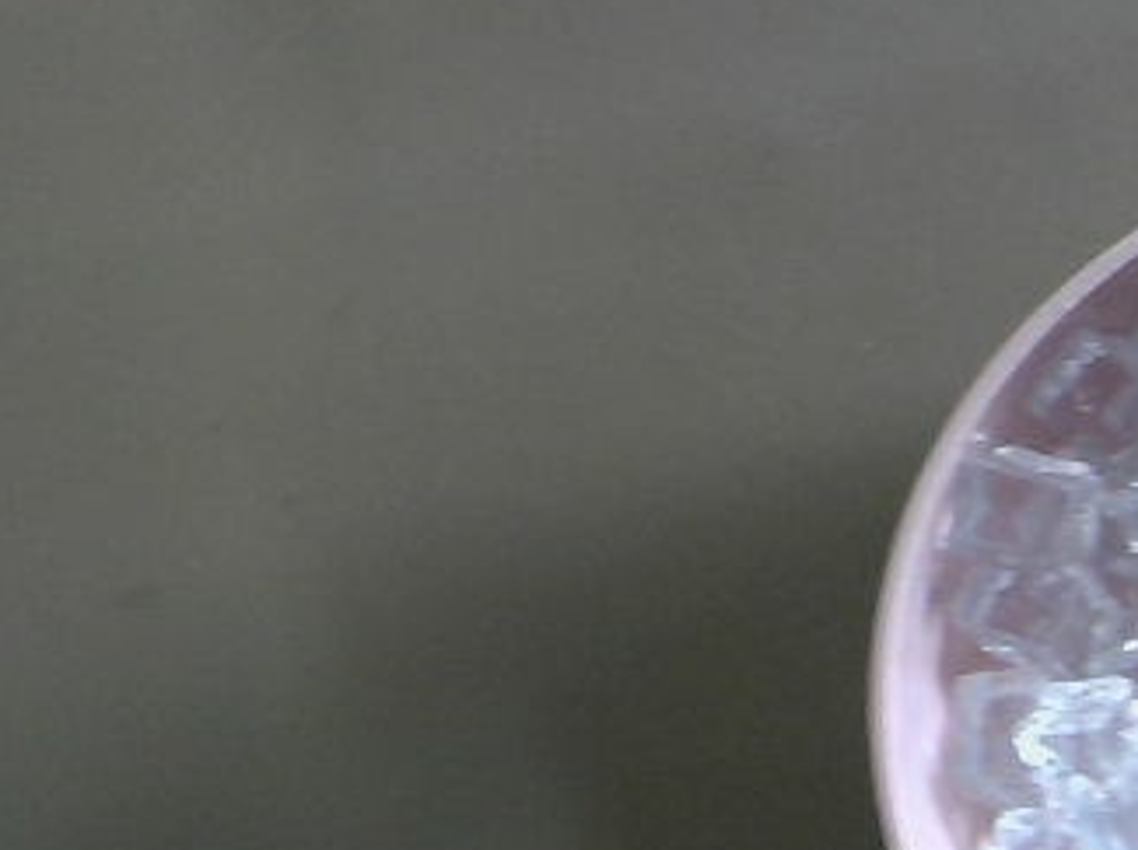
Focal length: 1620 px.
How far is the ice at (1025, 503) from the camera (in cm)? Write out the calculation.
Physical span ~ 2.2 cm
Endpoints: (1014, 564), (1034, 454)
Span in pixels = sqrt((1034 - 1014)**2 + (564 - 454)**2) = 112 px
Depth = focal length * physical span / span in pixels = 1620 * 2.2 / 112 = 31.8 cm
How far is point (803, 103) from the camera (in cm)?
38.3
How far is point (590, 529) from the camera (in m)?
0.39
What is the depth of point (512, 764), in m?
0.40
